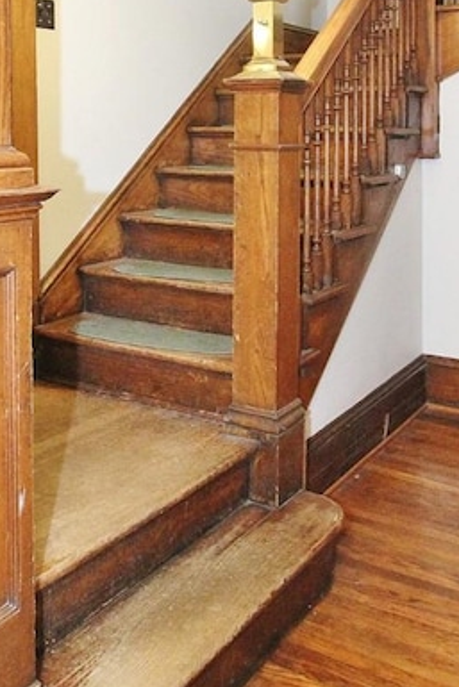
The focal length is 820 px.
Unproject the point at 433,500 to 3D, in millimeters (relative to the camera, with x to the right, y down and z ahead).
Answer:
(705, 511, 3134)

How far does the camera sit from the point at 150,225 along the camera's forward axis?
329 centimetres

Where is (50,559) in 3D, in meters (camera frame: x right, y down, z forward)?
(-0.39, 0.44, 1.88)

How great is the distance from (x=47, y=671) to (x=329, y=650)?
763mm

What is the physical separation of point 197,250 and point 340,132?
0.72 metres

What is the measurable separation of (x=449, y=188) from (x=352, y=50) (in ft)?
3.75

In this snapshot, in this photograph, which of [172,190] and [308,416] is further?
[172,190]

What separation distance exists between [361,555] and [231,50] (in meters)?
2.47

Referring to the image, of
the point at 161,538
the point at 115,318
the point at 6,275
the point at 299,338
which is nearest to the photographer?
the point at 6,275

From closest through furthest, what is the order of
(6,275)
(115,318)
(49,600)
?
(6,275), (49,600), (115,318)

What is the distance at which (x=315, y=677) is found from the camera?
2185 mm

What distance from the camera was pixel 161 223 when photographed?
3241 mm

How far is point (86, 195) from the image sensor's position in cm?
318

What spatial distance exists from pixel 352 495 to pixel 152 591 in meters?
1.17

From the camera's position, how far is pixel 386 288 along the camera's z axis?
3.52 m

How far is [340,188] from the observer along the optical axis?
116 inches

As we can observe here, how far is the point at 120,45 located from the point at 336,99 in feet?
3.31

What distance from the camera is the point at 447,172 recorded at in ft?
12.5

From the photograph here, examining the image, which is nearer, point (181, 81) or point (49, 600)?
point (49, 600)

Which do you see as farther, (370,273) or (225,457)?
(370,273)

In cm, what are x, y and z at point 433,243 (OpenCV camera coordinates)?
(96, -49, 393)

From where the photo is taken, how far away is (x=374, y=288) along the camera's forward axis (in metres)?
3.37

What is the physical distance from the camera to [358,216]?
10.3 feet
